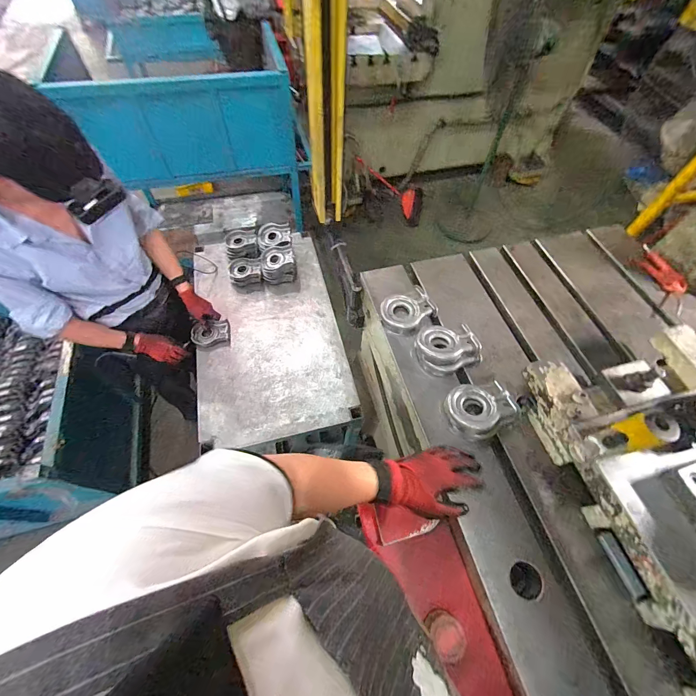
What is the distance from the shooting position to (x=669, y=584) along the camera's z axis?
446 mm

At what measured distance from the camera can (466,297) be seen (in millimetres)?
810

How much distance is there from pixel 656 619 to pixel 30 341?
1.988 m

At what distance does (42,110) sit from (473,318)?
0.916m

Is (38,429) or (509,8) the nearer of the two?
(38,429)

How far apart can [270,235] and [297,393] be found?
0.683 m

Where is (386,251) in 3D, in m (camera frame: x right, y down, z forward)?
(0.340, -0.841, 2.808)

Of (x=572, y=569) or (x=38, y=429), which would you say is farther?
(x=38, y=429)

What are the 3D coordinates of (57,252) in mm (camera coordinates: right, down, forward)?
(-719, -236, 797)

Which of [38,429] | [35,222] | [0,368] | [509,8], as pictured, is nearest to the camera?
[35,222]

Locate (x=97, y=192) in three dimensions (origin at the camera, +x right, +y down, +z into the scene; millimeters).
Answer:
(-497, -310, 639)

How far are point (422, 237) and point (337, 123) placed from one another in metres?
2.326

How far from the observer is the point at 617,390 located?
0.620 meters

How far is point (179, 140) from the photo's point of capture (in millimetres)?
1587

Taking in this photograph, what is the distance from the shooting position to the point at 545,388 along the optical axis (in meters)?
0.597

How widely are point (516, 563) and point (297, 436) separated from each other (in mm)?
645

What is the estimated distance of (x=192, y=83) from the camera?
1422mm

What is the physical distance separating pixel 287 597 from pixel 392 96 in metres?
2.685

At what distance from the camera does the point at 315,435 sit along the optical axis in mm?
1020

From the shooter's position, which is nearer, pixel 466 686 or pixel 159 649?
pixel 159 649

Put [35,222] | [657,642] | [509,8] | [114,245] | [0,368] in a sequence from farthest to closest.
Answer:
1. [509,8]
2. [0,368]
3. [114,245]
4. [35,222]
5. [657,642]

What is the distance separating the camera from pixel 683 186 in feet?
3.198

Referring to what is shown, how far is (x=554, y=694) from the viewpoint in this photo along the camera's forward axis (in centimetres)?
46.4
